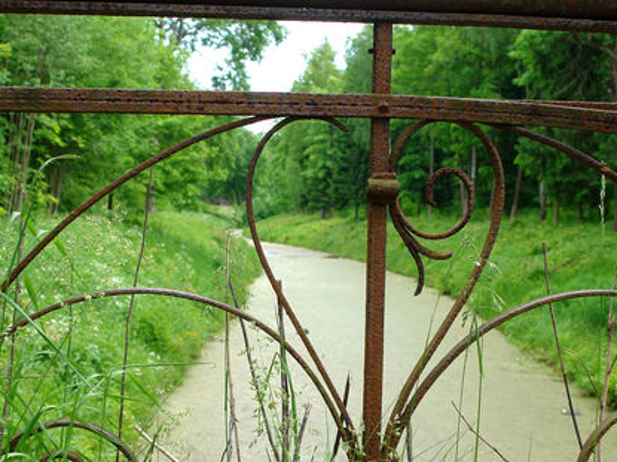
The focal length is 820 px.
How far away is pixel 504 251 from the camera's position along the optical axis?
51.1ft

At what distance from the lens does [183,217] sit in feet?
80.0

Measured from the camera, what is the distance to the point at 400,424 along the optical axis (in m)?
1.25

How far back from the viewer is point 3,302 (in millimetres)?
1325

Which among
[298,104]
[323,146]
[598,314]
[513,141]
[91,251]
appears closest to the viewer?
[298,104]

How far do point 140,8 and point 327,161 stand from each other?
29.3 meters

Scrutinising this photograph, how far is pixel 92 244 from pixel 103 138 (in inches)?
597

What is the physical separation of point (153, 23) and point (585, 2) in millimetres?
22680

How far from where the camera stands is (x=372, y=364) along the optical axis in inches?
50.6

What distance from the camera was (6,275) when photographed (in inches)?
51.0

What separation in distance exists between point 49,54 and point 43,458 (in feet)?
50.7

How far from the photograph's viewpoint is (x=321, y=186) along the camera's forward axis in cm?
3502

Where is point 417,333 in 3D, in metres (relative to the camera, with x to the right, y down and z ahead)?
(1.05, 0.99, 7.84)

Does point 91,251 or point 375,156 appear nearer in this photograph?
point 375,156

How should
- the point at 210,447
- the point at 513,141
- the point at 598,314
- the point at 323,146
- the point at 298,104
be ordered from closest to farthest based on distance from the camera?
1. the point at 298,104
2. the point at 210,447
3. the point at 598,314
4. the point at 513,141
5. the point at 323,146

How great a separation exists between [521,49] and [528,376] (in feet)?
37.9

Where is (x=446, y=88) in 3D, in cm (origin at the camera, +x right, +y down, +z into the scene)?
(387, -397, 2282)

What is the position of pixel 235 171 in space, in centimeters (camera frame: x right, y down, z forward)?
(-267, -220, 3090)

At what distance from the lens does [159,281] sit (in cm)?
1023

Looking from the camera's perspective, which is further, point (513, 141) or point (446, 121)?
point (513, 141)

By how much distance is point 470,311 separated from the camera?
136 cm

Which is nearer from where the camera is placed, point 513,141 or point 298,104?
point 298,104

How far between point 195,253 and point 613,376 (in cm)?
912
